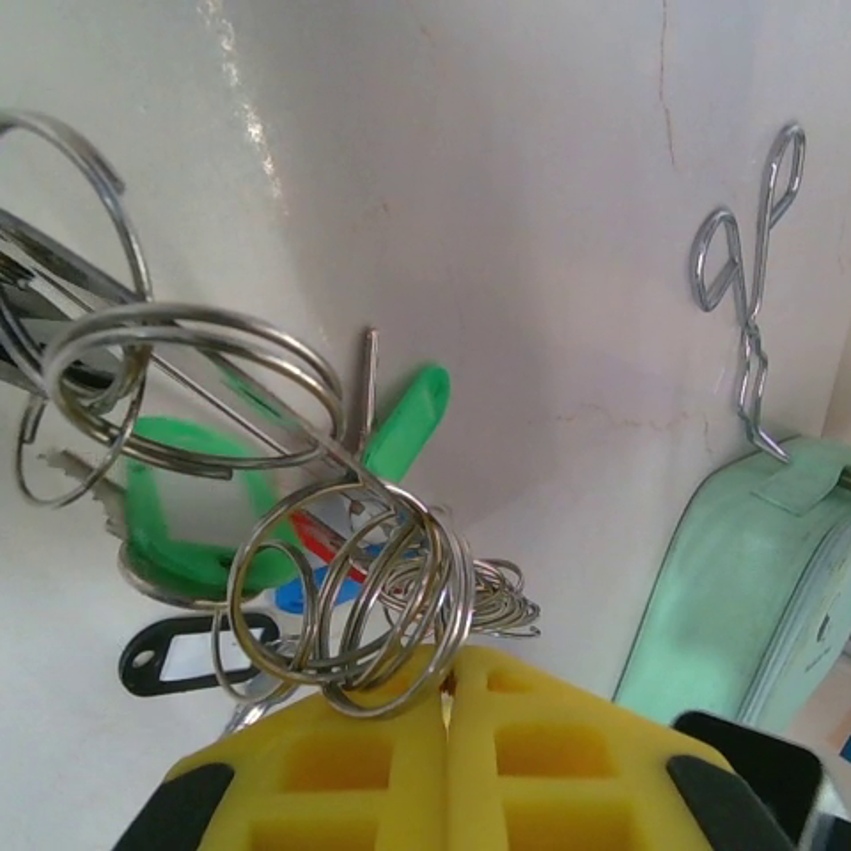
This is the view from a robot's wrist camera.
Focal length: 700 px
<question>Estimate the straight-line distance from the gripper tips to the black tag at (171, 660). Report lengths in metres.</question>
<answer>My estimate: 0.12 metres.</answer>
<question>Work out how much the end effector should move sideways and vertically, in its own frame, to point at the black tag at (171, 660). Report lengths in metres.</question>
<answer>You'd move 0.07 metres left and 0.07 metres down.</answer>
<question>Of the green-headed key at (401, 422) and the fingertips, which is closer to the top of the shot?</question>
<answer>The green-headed key at (401, 422) is nearer the top of the shot than the fingertips.</answer>
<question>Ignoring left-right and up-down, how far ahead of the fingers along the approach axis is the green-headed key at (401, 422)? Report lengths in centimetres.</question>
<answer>12 centimetres from the fingertips.</answer>
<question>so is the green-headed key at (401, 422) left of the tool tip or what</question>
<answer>Yes.</answer>
